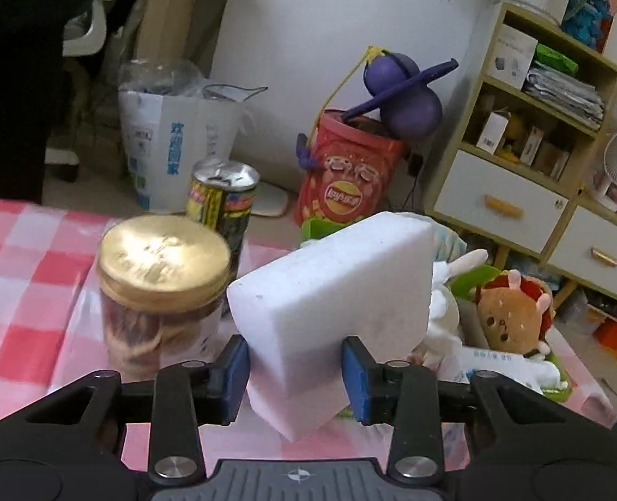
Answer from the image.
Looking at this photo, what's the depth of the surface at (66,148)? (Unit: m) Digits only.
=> 1.139
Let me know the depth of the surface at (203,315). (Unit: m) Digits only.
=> 0.229
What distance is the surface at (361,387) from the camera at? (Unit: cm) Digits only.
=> 10.7
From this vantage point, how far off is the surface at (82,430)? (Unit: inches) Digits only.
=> 2.5
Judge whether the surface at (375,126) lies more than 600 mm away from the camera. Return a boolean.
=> true
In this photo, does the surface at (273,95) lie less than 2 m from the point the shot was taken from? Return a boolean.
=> true
